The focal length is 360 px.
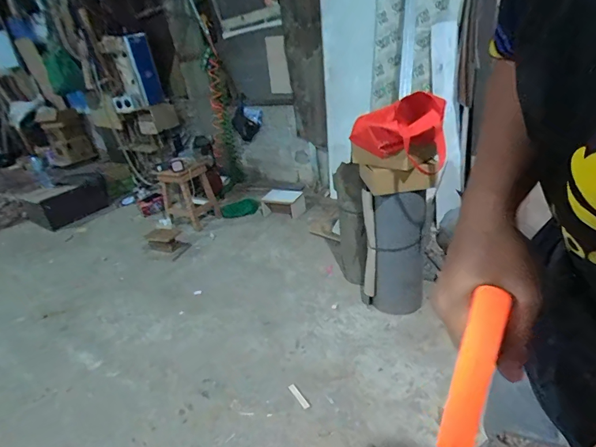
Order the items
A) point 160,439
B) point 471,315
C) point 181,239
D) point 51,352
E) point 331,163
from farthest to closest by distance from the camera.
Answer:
point 331,163 → point 181,239 → point 51,352 → point 160,439 → point 471,315

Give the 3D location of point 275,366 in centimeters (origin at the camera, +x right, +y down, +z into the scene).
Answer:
(-9.2, 59.2, 149.5)

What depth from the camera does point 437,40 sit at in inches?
79.35

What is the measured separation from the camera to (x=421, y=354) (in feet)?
4.735

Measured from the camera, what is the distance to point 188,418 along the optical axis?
133.3cm

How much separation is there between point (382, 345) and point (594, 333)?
1.247 meters

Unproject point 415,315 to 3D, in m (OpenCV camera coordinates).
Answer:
(0.535, 0.420, 1.636)

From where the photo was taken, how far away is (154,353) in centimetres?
161.5

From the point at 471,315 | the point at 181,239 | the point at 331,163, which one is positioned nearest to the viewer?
the point at 471,315

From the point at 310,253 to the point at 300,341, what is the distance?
2.356 feet

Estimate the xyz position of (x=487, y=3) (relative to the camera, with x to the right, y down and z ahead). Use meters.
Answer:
(0.895, -1.036, 1.698)

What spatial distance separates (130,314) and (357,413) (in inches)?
49.50

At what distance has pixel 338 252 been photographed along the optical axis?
6.058ft

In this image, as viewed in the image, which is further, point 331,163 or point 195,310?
point 331,163

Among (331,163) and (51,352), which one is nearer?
(51,352)

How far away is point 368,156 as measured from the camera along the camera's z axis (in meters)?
1.445

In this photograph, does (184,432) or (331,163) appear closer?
(184,432)

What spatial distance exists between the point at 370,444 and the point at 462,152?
1556 millimetres

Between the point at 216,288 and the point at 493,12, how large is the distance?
6.452ft

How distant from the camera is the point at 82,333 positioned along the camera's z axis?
1.803m

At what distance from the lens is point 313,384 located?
138.9cm

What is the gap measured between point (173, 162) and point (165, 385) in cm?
146.9

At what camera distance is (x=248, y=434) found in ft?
4.116
